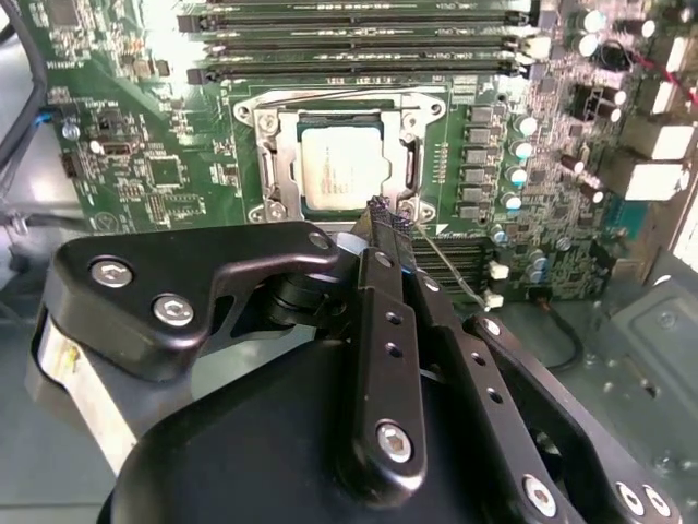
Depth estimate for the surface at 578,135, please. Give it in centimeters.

21.8 cm

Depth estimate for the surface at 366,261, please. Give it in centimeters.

11.6 cm

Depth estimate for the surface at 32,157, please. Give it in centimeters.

23.5 cm

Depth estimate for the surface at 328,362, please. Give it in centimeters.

8.2 cm

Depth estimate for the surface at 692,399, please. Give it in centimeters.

17.1 cm

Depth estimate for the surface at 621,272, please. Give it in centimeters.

23.1 cm

